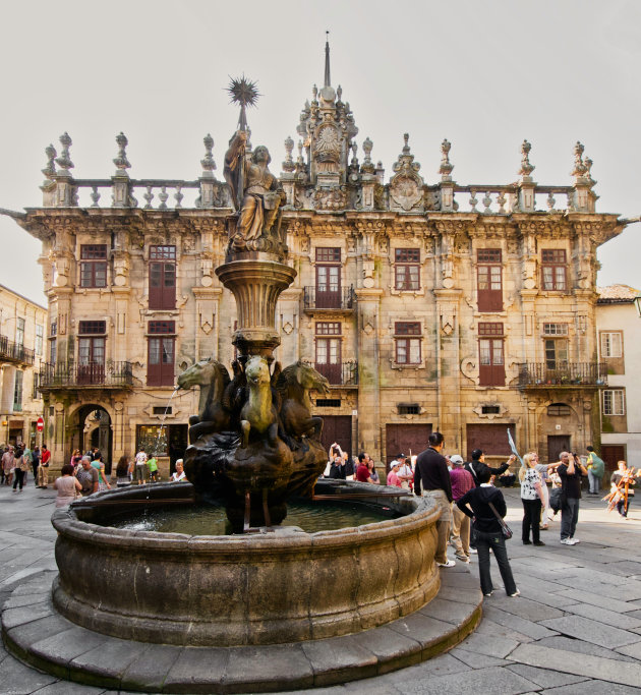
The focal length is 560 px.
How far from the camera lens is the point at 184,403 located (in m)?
24.4

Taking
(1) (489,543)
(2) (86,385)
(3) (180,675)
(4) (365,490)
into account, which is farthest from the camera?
(2) (86,385)

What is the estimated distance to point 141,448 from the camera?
24.3 meters

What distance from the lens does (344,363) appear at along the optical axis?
24828 mm

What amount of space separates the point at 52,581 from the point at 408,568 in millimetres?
4076

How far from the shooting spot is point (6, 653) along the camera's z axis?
4.84 m

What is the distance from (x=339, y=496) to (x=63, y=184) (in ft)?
76.7

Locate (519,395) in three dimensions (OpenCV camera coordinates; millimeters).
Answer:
(8876, 2134, 24812)

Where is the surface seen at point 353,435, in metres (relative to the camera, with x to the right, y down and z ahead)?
(1.46, 3.85, 24.47)

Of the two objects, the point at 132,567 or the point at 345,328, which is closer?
the point at 132,567

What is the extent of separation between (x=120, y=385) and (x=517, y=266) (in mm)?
18586

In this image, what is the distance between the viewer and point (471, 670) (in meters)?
4.57

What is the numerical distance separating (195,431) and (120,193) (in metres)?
21.1

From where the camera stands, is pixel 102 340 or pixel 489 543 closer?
pixel 489 543

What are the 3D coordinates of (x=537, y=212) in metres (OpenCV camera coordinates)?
(9.81, -6.11, 25.11)

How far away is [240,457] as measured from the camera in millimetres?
6496

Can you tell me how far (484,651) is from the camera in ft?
16.2

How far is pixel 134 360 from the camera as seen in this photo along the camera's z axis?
24.9 metres

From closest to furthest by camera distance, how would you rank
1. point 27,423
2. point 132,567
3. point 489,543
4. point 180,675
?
1. point 180,675
2. point 132,567
3. point 489,543
4. point 27,423

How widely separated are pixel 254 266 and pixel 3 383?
32.0 metres

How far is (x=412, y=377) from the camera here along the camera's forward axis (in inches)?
982

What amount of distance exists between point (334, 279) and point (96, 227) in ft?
36.0

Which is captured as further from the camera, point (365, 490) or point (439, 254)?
point (439, 254)
